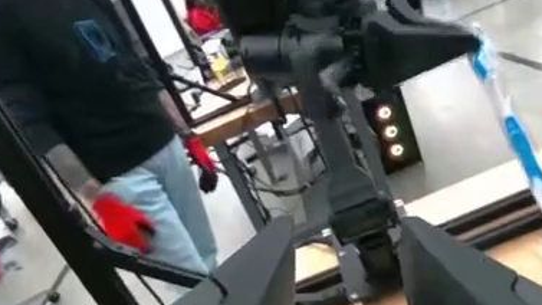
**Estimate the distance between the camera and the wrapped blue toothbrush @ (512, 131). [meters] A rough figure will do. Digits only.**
0.32

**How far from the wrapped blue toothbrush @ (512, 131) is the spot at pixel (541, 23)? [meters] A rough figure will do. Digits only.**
4.22

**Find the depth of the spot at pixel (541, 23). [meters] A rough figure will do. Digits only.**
3.80

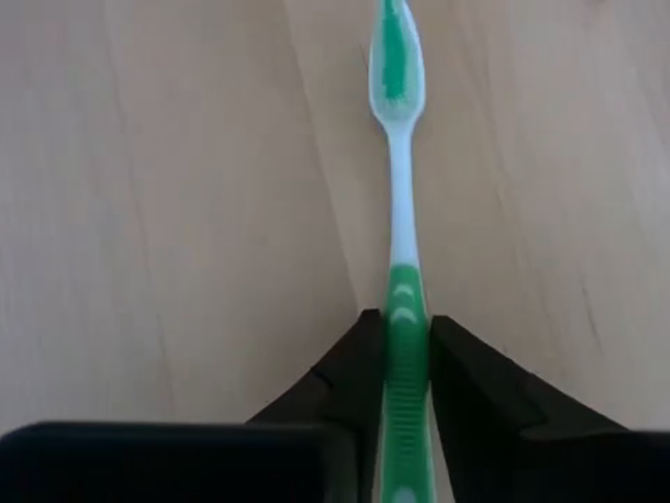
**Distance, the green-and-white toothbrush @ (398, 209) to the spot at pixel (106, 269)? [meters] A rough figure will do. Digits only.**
0.06

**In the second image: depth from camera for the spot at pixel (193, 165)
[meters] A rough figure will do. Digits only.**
0.09

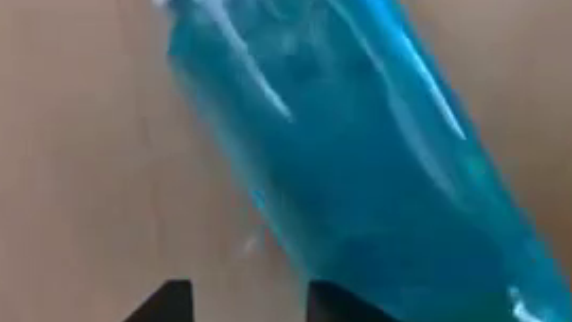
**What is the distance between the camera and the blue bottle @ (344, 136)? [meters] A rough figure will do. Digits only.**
0.10

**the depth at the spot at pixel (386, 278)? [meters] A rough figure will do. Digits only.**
0.10

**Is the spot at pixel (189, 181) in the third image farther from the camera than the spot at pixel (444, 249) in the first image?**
Yes

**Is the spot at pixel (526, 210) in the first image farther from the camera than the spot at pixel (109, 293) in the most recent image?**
Yes

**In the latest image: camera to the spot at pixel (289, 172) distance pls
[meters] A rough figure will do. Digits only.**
0.10

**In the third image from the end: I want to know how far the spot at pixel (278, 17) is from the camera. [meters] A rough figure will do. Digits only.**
0.39

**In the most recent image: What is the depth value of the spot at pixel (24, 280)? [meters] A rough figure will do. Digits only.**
0.12

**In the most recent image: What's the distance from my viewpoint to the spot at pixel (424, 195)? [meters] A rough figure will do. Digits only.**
0.10

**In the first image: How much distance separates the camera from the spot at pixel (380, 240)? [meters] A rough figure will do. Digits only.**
0.64

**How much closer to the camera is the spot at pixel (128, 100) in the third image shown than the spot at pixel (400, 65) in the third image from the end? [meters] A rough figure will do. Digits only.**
0.22

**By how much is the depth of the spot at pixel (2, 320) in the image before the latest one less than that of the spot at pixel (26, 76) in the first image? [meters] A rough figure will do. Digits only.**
1.07

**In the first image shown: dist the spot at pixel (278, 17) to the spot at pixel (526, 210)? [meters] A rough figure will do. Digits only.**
0.49

